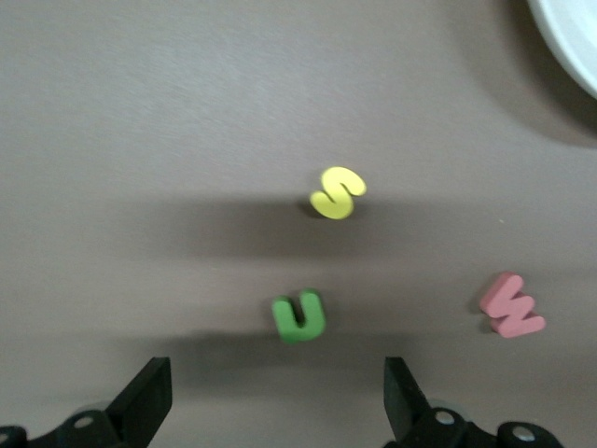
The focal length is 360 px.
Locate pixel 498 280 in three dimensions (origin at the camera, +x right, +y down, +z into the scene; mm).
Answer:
(104, 28, 189)

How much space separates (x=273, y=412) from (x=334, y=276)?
0.08 m

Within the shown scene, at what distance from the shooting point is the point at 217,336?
18.6cm

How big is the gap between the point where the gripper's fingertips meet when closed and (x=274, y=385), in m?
0.04

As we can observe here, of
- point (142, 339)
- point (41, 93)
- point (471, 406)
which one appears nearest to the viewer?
point (41, 93)

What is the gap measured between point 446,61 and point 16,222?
8.50 inches

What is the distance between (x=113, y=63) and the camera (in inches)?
6.26

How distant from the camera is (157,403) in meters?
0.14

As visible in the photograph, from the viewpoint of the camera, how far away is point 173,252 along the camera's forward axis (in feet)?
0.58

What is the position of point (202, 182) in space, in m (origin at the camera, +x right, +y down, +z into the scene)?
(-0.047, -0.022, 0.171)

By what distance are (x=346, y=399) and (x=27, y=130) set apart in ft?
0.68

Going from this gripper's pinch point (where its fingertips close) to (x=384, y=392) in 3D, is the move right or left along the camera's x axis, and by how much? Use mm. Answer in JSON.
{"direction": "right", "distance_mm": 44}

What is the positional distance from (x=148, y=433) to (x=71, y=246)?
0.10 m

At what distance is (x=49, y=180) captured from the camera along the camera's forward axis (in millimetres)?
166

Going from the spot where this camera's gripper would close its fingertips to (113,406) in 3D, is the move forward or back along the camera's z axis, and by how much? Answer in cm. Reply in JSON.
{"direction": "back", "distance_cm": 5.0}

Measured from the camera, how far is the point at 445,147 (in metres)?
0.18

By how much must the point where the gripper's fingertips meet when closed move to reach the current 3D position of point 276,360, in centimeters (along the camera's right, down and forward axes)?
(-0.3, 0.8, 2.6)

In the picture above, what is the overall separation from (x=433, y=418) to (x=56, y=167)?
183 mm

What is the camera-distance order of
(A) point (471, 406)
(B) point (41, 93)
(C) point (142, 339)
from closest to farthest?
(B) point (41, 93) → (C) point (142, 339) → (A) point (471, 406)

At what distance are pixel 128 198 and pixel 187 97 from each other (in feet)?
0.18

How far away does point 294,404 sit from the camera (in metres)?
0.20

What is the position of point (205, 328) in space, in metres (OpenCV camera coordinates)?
(-0.049, 0.051, 0.184)

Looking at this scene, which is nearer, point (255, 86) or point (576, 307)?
point (255, 86)

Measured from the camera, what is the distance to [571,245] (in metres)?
0.19

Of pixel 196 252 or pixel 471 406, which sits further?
pixel 471 406

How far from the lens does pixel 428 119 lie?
173 mm

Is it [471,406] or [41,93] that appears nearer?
[41,93]
